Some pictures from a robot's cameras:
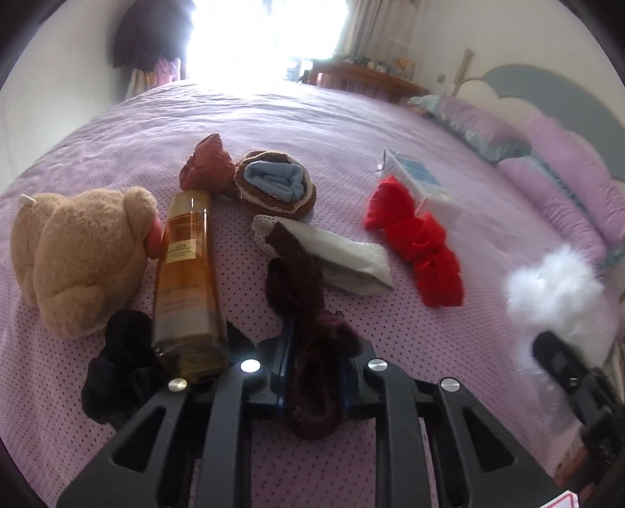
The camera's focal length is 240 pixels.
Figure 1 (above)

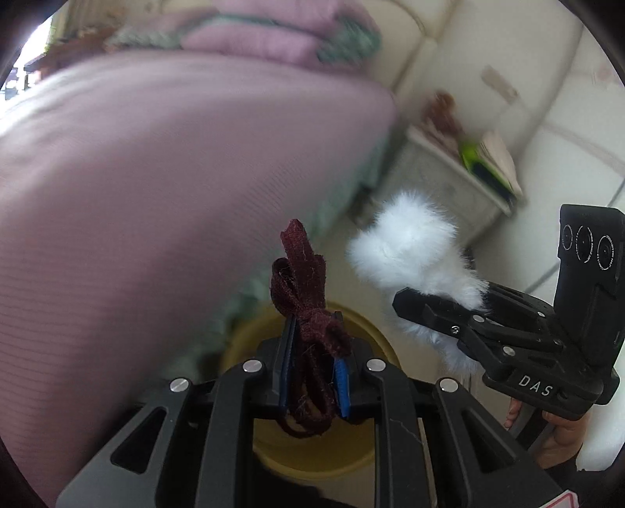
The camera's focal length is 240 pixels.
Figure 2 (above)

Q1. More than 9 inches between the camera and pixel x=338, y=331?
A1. no

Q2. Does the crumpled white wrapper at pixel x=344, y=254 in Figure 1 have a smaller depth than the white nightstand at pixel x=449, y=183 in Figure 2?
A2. yes

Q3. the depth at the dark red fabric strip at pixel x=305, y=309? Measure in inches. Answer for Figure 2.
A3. 4.8

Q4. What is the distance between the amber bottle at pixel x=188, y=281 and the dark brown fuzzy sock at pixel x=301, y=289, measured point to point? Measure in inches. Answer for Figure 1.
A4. 2.1

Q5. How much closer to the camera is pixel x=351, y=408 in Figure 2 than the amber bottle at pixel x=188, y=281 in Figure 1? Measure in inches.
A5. 1.0

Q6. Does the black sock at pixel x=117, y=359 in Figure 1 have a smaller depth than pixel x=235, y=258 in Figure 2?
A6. yes

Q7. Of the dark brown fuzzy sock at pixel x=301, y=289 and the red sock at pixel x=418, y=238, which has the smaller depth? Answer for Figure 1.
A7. dark brown fuzzy sock

